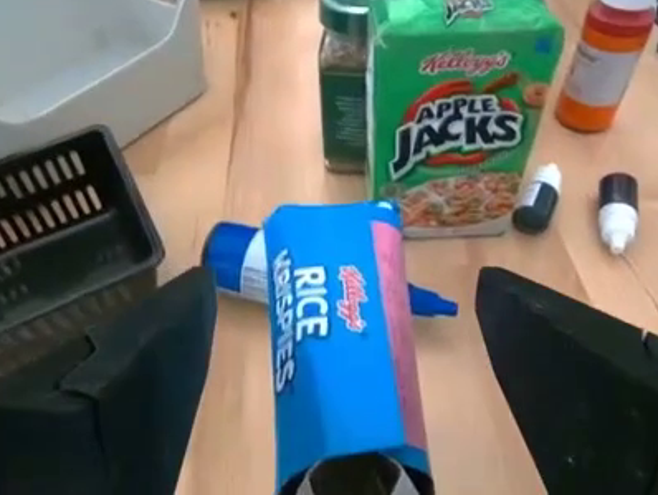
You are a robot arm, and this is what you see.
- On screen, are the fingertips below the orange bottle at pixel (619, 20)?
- Yes.
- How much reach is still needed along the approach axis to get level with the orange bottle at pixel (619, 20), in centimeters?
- 21.0cm more.
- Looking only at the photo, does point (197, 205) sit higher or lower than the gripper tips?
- Point (197, 205) is higher in the photo.
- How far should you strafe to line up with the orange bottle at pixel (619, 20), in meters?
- Something like 0.162m right.
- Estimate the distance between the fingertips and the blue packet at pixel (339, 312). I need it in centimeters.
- Around 0.4cm, I'd say.
